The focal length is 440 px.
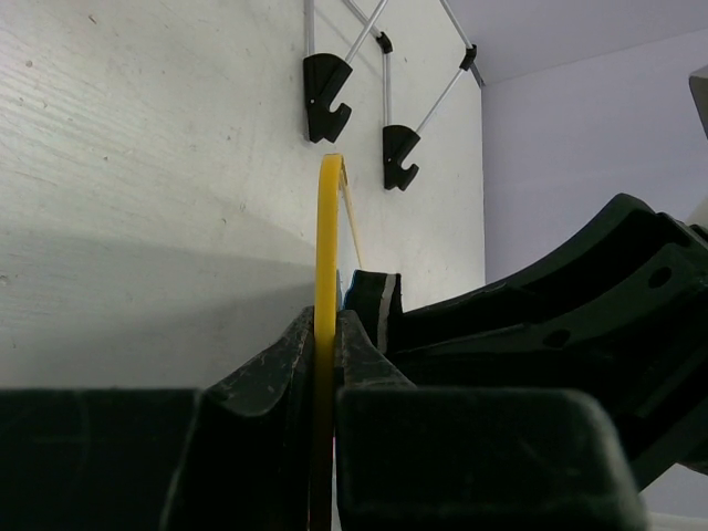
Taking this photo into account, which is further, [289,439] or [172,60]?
[172,60]

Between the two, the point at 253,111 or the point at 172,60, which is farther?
the point at 253,111

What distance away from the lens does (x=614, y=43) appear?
811mm

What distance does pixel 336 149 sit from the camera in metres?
0.397

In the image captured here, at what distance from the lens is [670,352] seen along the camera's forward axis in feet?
0.391

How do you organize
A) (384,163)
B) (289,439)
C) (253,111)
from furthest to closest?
(384,163) → (253,111) → (289,439)

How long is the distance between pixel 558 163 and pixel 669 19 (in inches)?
11.26

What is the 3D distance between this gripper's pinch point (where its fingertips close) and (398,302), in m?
0.049

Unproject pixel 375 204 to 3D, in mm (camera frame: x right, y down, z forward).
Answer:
(31, -69, 456)

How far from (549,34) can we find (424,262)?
0.562 metres

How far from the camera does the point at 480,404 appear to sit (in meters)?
0.032

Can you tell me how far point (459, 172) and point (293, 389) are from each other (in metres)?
0.712

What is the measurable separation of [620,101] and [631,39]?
111 mm

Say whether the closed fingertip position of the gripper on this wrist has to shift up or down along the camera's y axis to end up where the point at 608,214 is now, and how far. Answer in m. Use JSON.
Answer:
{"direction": "up", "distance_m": 0.038}

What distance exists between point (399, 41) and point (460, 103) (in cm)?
27.0

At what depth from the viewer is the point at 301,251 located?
1.126 feet

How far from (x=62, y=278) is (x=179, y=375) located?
0.081 m

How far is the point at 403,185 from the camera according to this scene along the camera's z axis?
0.467 metres

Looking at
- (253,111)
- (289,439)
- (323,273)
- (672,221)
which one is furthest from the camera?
(253,111)

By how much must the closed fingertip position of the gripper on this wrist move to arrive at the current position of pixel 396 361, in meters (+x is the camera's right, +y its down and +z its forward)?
(0.025, 0.019, 0.019)

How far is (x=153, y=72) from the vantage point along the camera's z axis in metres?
0.237

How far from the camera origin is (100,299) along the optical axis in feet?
0.674

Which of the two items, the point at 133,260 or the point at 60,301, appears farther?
the point at 133,260

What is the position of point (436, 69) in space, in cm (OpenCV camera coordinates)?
(13.8, -30.4, 65.4)

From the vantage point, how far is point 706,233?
0.150 metres

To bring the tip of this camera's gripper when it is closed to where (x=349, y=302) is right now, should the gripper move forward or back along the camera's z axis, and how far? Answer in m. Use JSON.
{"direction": "forward", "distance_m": 0.020}

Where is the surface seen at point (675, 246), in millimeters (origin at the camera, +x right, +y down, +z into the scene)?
(97, -7, 126)
